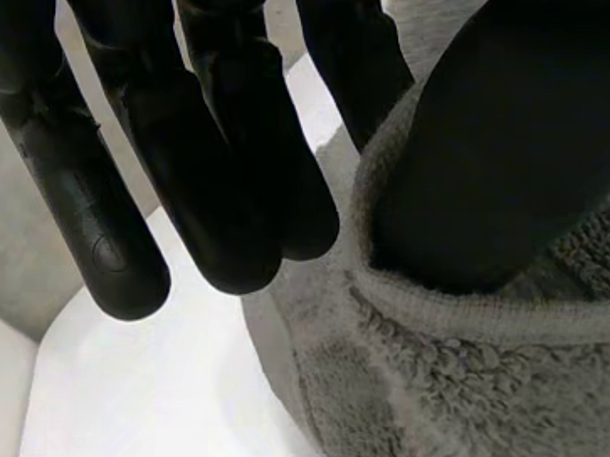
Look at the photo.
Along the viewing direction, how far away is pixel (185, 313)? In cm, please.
~42 cm
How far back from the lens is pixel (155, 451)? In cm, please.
~33 cm
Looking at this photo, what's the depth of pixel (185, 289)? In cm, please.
~45 cm
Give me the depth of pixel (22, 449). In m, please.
~0.49 m
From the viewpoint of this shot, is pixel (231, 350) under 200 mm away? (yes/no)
no
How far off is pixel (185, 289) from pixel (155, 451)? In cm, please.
~14 cm
